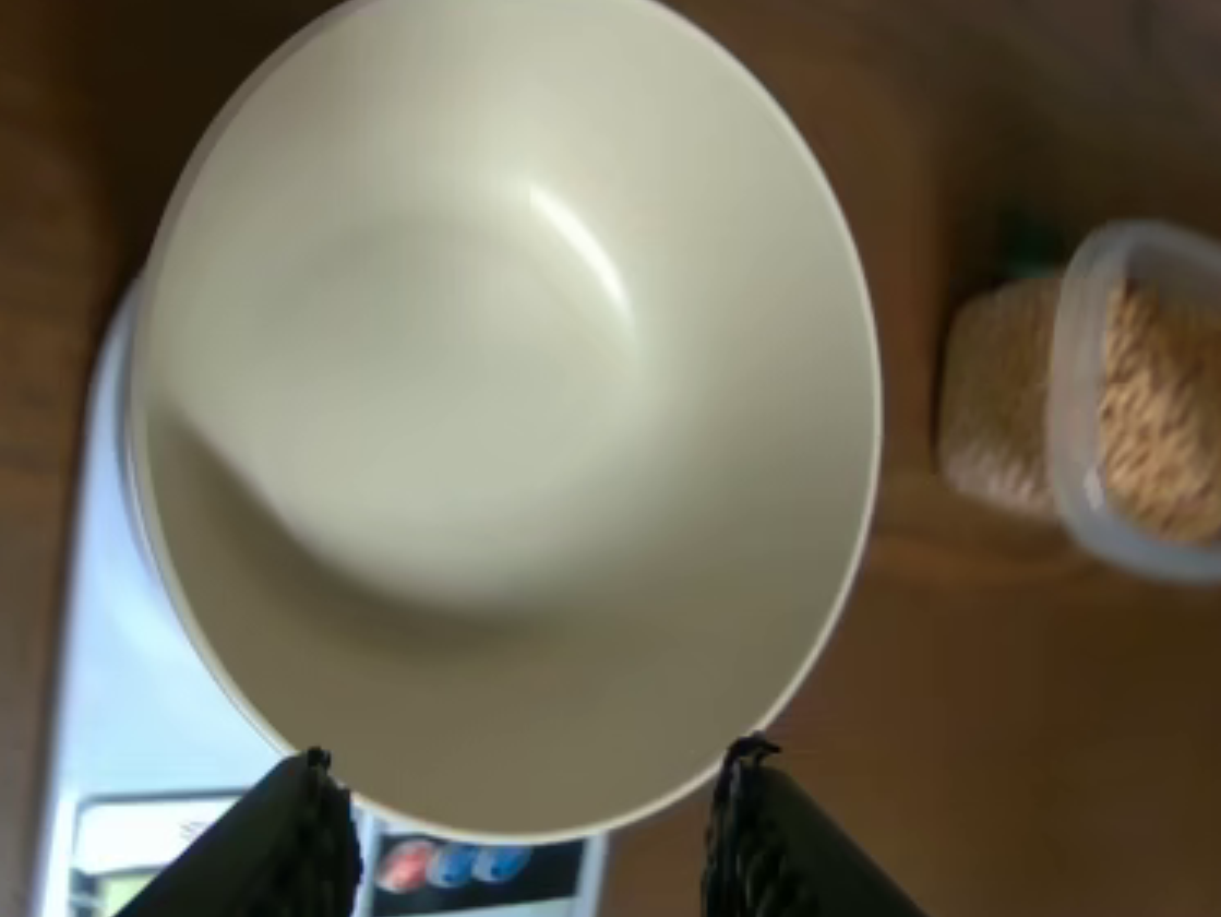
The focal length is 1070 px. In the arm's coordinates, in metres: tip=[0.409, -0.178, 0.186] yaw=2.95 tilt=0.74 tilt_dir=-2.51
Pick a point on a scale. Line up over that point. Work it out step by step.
Scale: pixel (476, 912)
Spot straight below the gripper: (237, 685)
Error right in the picture ≈ 0.095 m
Error up in the picture ≈ -0.081 m
Picture right, in the arm's axes = (cos(yaw), sin(yaw)) = (cos(2.95), sin(2.95)) = (-0.982, 0.190)
Picture up, in the arm's axes = (-sin(yaw), cos(yaw)) = (-0.190, -0.982)
Move = error right · picture right + error up · picture up = 0.095 · (-0.982, 0.190) + (-0.081) · (-0.190, -0.982) = (-0.078, 0.098) m
Goal = tip + move = (0.409, -0.178) + (-0.078, 0.098) = (0.331, -0.080) m
Distance to move = √((-0.078)² + 0.098²) = 0.125 m
Lined up already (within 0.02 m)? 0.125 ≥ 0.02, so no
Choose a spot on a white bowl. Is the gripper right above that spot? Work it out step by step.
White bowl: pixel (505, 352)
Spot straight below the gripper: (237, 685)
Error right in the picture ≈ 0.085 m
Error up in the picture ≈ 0.070 m
Picture right, in the arm's axes = (cos(yaw), sin(yaw)) = (cos(2.95), sin(2.95)) = (-0.982, 0.190)
Picture up, in the arm's axes = (-sin(yaw), cos(yaw)) = (-0.190, -0.982)
Move = error right · picture right + error up · picture up = 0.085 · (-0.982, 0.190) + 0.070 · (-0.190, -0.982) = (-0.097, -0.053) m
Goal = tip + move = (0.409, -0.178) + (-0.097, -0.053) = (0.312, -0.231) m
Distance to move = √((-0.097)² + (-0.053)²) = 0.111 m
Lined up (within 0.02 m)? 0.111 ≥ 0.02, so no
